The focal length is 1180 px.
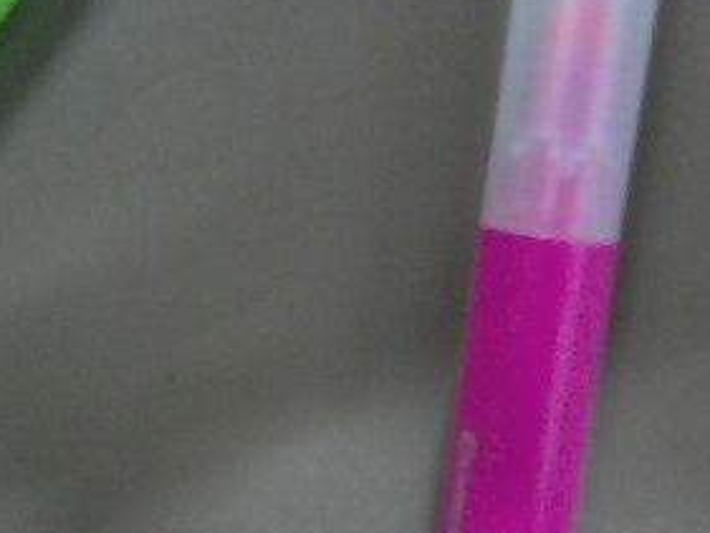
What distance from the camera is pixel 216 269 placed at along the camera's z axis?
14.1 cm

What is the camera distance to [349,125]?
139mm

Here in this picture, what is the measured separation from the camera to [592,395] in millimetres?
134

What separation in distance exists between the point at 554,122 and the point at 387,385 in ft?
0.12

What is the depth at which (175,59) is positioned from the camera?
0.14 m

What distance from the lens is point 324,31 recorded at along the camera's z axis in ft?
0.45

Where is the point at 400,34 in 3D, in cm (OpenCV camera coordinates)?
(0.5, -2.7, 13.7)

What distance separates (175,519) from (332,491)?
20 millimetres

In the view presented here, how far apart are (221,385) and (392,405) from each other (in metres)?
0.02

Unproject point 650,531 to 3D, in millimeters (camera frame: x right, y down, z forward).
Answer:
(36, 32, 142)

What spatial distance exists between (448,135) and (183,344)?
0.133 ft

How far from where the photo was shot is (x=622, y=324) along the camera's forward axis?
0.14 m

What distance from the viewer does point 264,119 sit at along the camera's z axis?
13.9 centimetres

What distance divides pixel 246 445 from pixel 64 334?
2.6cm

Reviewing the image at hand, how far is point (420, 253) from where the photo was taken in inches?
5.52

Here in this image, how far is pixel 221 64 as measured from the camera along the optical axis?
0.14 meters

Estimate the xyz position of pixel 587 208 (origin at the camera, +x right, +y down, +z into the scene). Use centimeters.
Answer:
(2.5, -0.6, 12.8)
